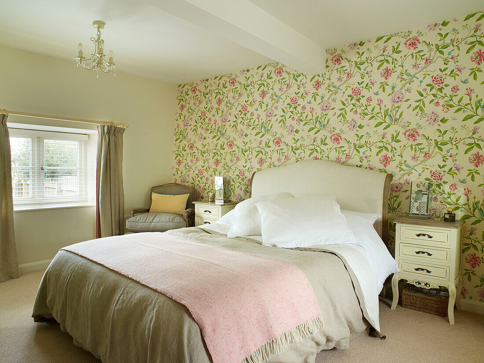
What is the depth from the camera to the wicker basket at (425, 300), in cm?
272.5
